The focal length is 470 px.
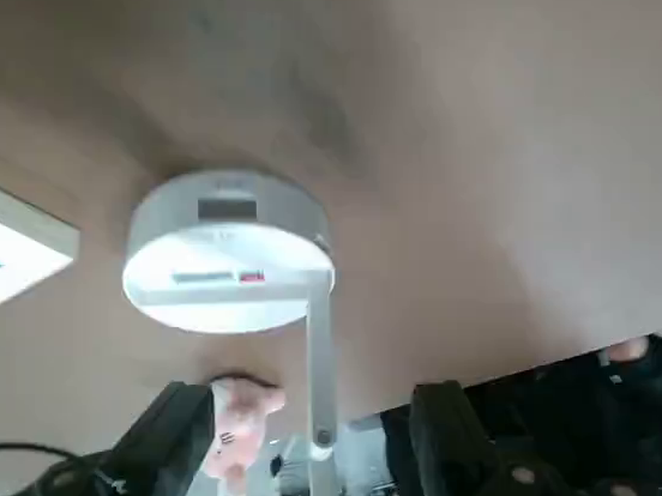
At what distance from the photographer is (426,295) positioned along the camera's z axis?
381 millimetres

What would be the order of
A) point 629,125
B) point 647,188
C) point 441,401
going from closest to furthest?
point 441,401, point 629,125, point 647,188

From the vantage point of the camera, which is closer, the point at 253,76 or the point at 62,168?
the point at 253,76

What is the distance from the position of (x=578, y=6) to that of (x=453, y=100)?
2.47 inches

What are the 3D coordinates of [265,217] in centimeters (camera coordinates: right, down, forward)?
(-3.2, -1.5, 23.0)

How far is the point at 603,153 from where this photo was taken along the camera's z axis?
0.27 m

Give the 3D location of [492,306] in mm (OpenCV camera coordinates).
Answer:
(146, 52, 414)

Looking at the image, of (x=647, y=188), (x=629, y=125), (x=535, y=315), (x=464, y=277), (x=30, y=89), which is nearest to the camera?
(x=30, y=89)

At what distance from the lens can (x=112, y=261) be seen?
294 mm

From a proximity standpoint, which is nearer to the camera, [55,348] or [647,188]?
[647,188]

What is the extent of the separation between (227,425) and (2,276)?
0.784 ft

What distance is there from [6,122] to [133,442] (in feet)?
0.56

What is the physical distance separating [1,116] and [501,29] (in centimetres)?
21.8

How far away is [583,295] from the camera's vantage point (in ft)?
1.37

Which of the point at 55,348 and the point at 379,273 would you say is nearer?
the point at 379,273

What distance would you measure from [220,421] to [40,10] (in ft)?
1.18

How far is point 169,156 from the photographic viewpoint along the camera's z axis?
0.23 meters

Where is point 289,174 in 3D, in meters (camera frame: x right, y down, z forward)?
(-0.022, -0.040, 0.250)

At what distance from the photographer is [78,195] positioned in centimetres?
24.5

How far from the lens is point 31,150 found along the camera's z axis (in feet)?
0.71

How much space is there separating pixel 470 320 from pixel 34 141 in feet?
1.20

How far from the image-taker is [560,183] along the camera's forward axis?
0.931 ft

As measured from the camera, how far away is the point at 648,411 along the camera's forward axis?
806 mm
